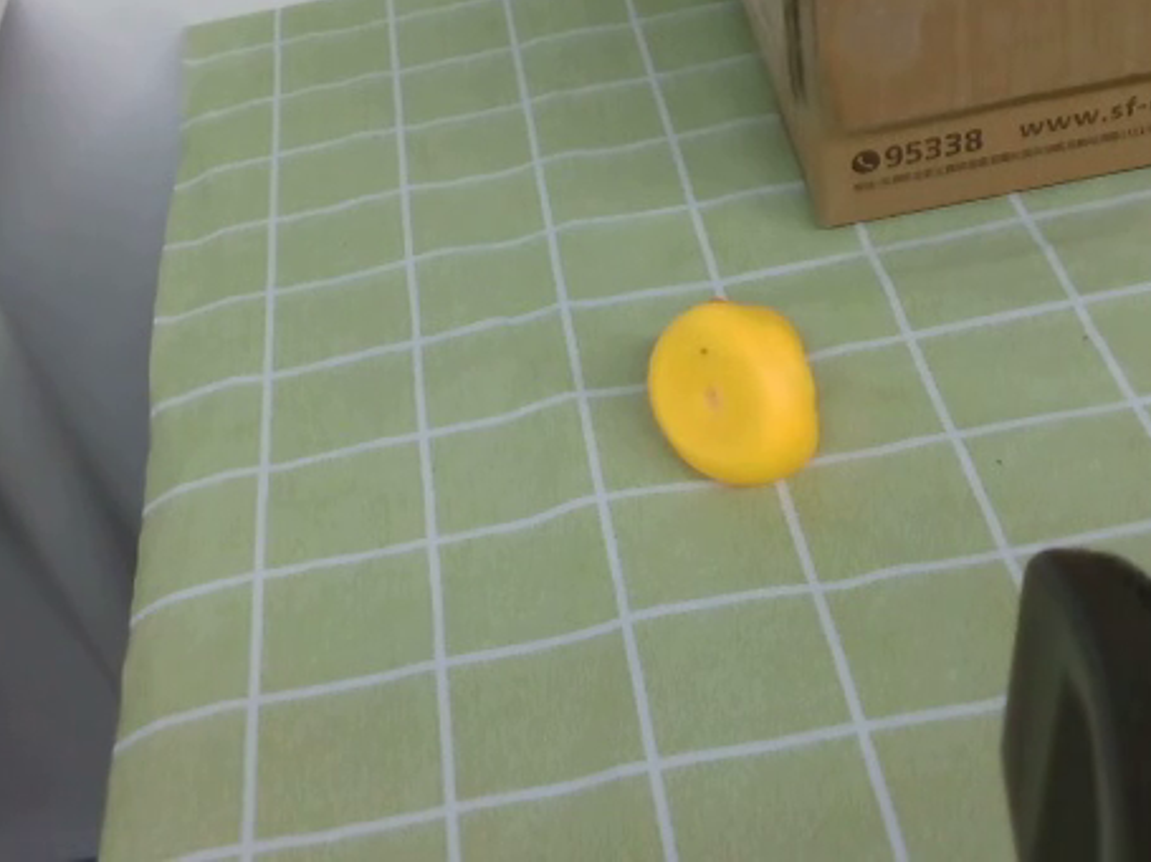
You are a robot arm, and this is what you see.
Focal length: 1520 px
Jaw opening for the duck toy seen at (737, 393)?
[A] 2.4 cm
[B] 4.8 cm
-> [B]
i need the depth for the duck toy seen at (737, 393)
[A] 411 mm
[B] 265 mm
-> [A]
